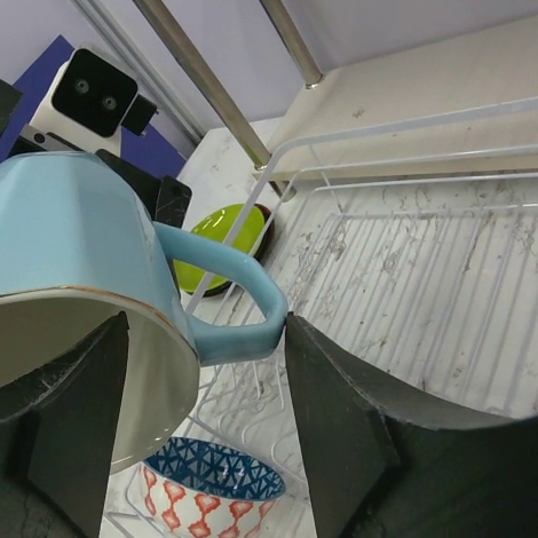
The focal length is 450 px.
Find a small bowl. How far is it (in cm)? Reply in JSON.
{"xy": [205, 498], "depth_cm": 28.9}
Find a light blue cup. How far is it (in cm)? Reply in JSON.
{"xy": [52, 248], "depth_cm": 11.0}
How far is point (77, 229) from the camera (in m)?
0.12
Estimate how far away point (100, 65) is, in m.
0.26
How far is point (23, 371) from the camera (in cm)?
14.5
